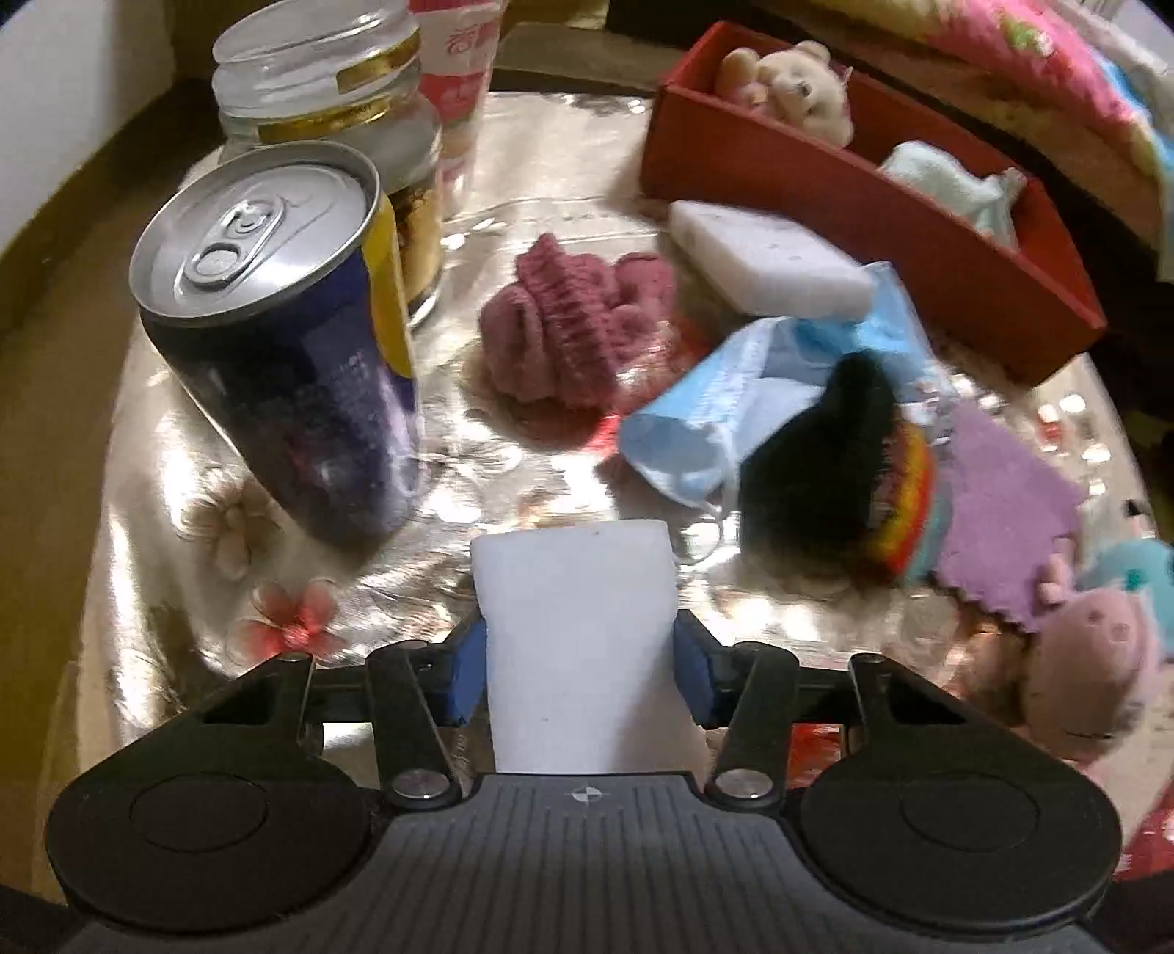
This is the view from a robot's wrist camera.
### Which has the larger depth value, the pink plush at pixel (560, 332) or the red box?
the red box

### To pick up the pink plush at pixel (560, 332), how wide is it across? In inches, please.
2 in

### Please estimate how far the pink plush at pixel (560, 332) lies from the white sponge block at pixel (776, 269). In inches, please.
3 in

